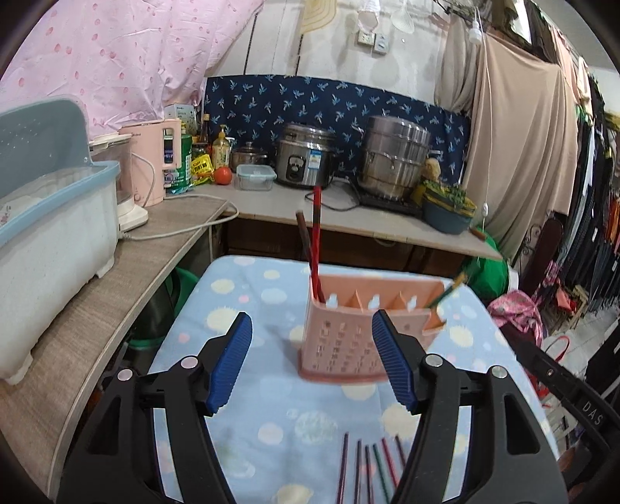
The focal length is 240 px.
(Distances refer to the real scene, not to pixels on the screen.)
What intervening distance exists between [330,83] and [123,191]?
100.4 cm

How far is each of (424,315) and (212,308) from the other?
1.104 feet

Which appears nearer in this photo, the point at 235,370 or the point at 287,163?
the point at 235,370

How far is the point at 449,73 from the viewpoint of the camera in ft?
2.917

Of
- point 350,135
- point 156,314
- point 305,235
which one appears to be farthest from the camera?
point 350,135

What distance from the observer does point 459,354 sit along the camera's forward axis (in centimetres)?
34.9

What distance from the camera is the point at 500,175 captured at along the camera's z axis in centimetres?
95.9

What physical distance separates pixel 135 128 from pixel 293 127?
1.971 feet

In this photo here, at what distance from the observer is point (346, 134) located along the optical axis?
1094 mm

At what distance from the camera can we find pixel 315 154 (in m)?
0.885

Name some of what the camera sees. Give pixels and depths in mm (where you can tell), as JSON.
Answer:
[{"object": "pink perforated utensil holder", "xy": [348, 341], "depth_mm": 255}, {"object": "red chopstick", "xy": [316, 232], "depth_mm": 254}, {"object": "wooden counter", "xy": [154, 248], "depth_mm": 399}, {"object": "rice cooker", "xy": [305, 161], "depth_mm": 887}, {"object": "pink kettle", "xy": [151, 166]}, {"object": "green chopstick", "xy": [445, 294], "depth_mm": 230}]

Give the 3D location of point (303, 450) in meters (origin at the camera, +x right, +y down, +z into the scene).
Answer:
(-0.008, 0.232, 0.206)

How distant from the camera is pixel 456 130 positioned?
98.8 cm

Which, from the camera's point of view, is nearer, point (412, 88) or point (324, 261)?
point (324, 261)

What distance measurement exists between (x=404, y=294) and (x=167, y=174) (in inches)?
30.77

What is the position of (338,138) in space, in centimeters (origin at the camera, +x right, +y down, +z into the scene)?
(14.1, -57.1, 111.4)

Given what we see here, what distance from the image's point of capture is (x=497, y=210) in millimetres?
1098

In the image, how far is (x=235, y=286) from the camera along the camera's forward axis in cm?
45.3
